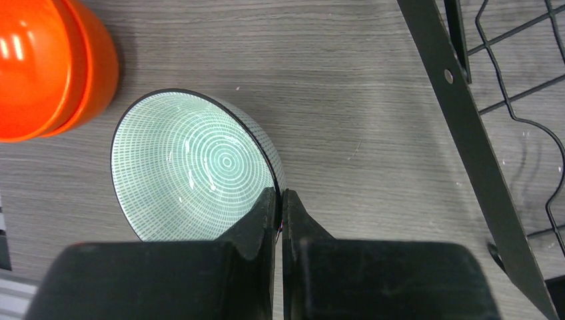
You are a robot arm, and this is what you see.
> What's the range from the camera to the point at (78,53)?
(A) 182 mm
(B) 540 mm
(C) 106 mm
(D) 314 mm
A
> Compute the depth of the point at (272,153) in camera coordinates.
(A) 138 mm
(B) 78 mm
A
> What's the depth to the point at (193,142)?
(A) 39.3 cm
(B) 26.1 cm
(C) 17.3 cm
C
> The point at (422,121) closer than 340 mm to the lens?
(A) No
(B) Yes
B
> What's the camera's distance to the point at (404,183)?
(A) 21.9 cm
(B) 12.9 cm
A
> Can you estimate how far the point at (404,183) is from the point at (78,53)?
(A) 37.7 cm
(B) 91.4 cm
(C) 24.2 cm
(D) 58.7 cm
C
